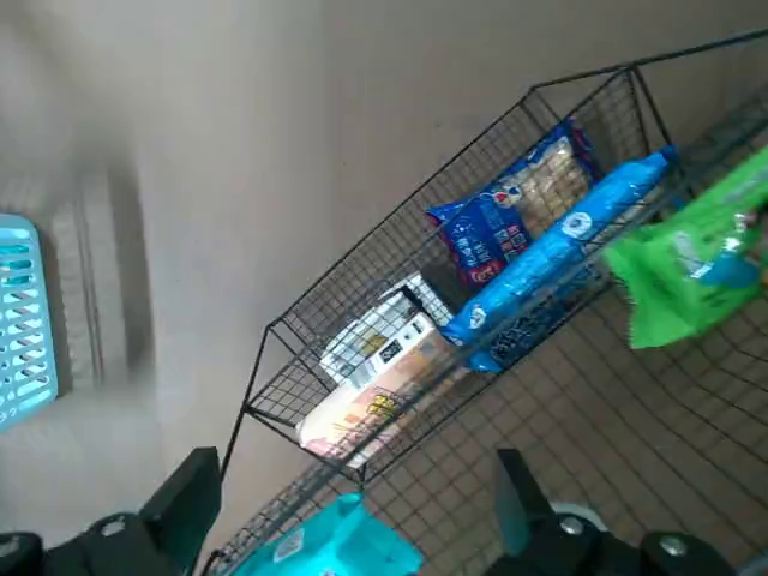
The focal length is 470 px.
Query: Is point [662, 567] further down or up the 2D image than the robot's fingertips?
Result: Down
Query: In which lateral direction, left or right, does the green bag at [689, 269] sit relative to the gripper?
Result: Right
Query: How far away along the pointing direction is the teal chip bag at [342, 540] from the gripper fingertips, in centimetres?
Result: 5.7 centimetres
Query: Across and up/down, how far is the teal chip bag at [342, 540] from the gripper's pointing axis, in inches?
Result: 0.5 inches to the left and 2.8 inches down
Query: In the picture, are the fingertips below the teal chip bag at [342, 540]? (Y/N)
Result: N
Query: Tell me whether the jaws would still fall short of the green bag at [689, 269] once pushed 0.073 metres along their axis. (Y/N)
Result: N
